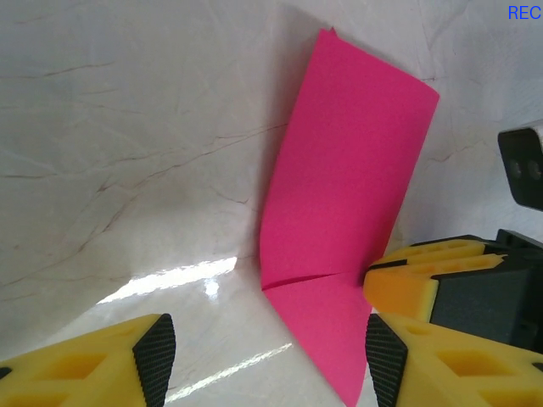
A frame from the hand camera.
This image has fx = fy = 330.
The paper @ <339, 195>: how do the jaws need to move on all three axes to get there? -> right: 3.3 cm, up: 0.8 cm, forward: 7.3 cm
